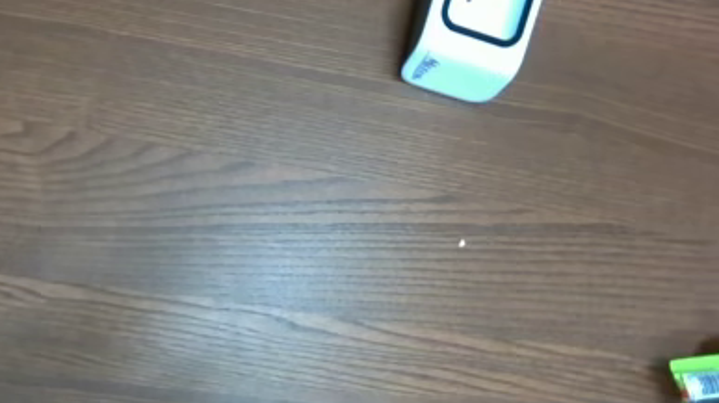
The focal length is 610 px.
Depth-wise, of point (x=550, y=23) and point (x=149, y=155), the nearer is point (x=149, y=155).
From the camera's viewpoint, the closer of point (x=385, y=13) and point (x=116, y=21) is point (x=116, y=21).
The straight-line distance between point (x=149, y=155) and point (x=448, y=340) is 296 millimetres.
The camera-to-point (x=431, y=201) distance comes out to 548 millimetres.
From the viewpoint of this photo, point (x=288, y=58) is 535 millimetres away.
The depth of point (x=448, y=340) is 524 millimetres.
